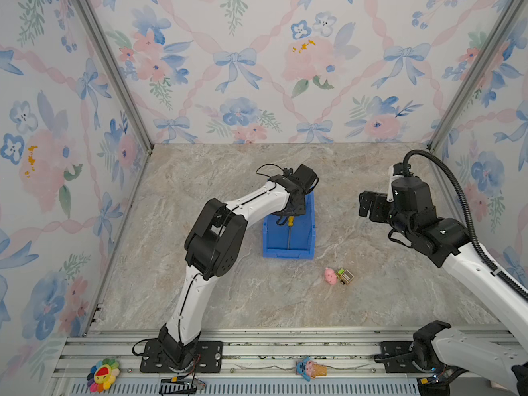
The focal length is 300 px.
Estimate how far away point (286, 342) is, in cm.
79.2
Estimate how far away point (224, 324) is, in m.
0.811
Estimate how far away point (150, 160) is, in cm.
121.1
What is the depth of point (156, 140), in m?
1.246
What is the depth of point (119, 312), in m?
0.826
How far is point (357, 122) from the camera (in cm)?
117.8
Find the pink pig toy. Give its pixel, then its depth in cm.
(330, 275), 86.1 cm
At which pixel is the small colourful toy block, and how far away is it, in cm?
(344, 277), 85.2 cm
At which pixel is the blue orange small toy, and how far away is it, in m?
(312, 369), 0.713 m
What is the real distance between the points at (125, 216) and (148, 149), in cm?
30.8
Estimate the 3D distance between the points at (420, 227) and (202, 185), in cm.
76.6
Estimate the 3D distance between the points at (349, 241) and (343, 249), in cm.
3.5
